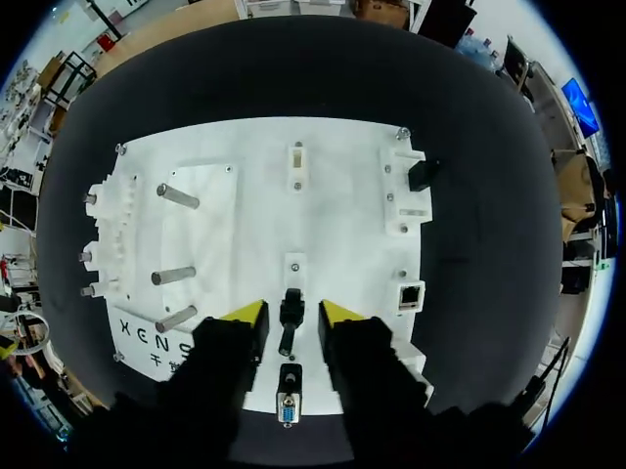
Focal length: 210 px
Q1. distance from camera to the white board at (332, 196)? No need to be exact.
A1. 14 centimeters.

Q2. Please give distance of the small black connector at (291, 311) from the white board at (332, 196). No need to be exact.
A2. 8 centimeters.

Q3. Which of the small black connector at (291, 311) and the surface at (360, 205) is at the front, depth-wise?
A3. The small black connector at (291, 311).

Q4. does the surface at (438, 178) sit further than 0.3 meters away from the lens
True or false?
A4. False.

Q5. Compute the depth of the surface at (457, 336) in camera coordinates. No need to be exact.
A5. 13 centimeters.

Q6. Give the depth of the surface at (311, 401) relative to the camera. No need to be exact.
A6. 13 centimeters.

